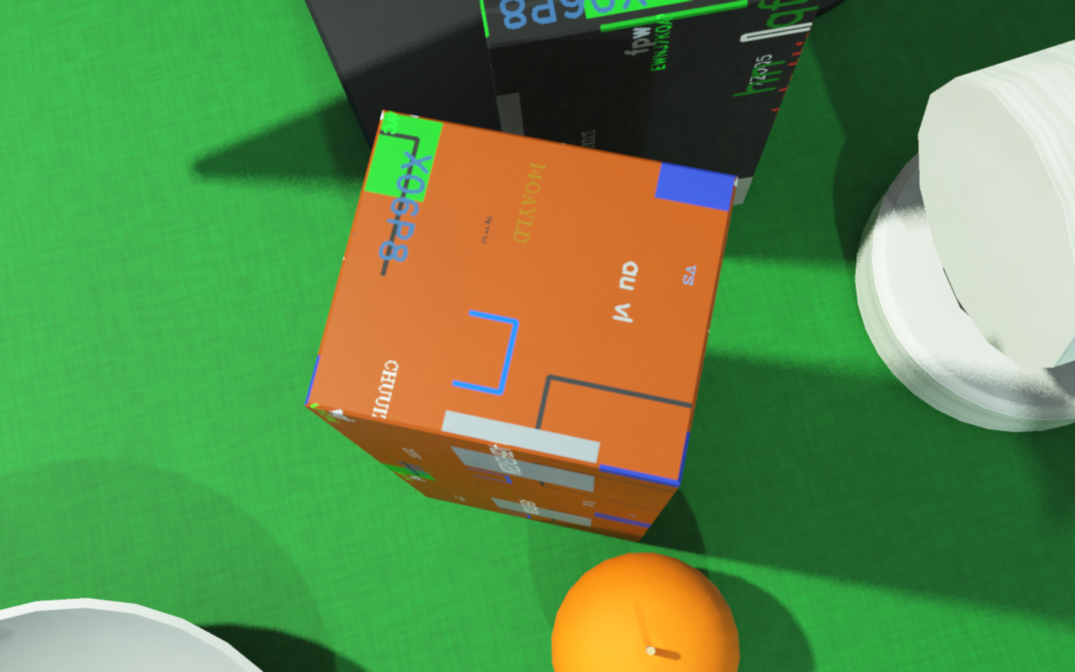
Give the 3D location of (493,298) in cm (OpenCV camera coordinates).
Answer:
(-1.0, -0.8, 24.9)

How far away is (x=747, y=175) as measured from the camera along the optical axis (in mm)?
429

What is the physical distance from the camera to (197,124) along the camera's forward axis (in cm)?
47.7

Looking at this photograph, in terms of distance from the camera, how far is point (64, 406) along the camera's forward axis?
1.481 ft

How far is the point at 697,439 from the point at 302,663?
0.553ft

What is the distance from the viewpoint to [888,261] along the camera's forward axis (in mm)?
416

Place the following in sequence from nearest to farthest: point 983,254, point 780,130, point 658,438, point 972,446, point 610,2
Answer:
point 658,438 → point 610,2 → point 983,254 → point 972,446 → point 780,130

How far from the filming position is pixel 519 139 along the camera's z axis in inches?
10.15

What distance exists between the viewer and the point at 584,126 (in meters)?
0.360

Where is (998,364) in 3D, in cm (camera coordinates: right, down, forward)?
(16.2, 1.0, 40.6)

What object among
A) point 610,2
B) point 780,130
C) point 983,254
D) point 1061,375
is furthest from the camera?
point 780,130

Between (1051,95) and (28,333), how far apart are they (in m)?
0.376

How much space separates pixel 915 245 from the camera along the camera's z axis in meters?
0.417

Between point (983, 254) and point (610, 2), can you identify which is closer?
point (610, 2)

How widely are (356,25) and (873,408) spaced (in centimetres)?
25.7

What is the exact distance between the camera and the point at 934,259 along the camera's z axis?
0.415 m

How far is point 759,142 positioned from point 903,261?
70 mm

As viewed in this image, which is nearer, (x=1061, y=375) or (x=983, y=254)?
(x=983, y=254)

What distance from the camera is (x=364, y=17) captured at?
475 millimetres

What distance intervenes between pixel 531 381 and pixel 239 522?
23.1 centimetres

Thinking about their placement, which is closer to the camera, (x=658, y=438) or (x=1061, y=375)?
(x=658, y=438)

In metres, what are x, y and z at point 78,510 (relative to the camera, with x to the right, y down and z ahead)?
(-0.175, 0.067, 0.442)

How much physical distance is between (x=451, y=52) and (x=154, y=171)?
5.16 inches
